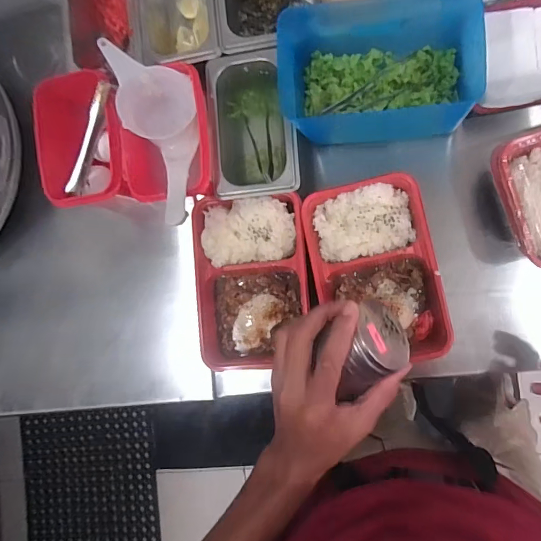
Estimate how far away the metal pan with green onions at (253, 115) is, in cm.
51.4
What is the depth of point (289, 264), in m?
0.50
